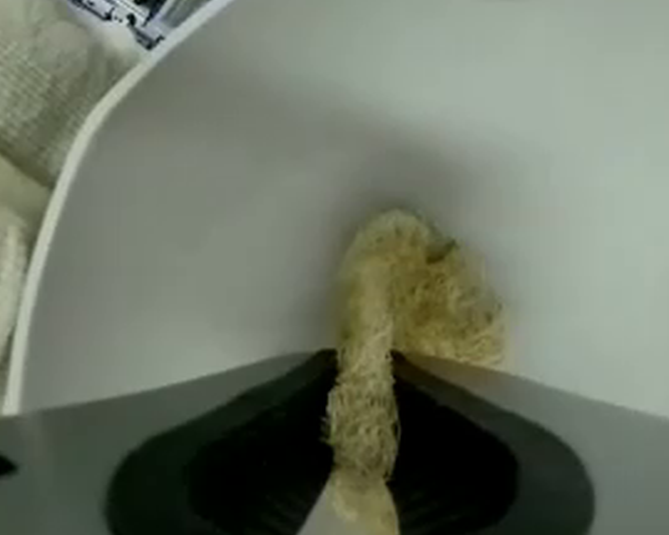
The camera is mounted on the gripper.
far object pixel (249, 421) vs pixel (386, 265): pixel (386, 265)
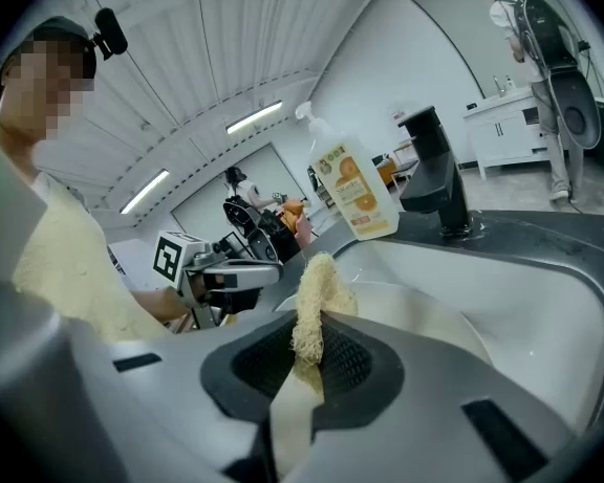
far object the pan @ (426, 320) vs the sponge @ (316, 292): pan
